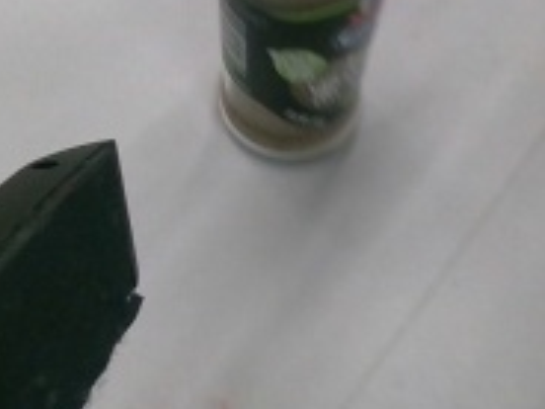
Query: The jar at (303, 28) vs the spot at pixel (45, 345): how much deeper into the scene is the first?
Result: 57 millimetres.
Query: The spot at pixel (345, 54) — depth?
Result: 146 millimetres.
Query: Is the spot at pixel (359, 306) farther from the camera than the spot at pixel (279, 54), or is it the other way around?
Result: The spot at pixel (359, 306).
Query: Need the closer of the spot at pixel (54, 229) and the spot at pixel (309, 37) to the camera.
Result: The spot at pixel (54, 229).
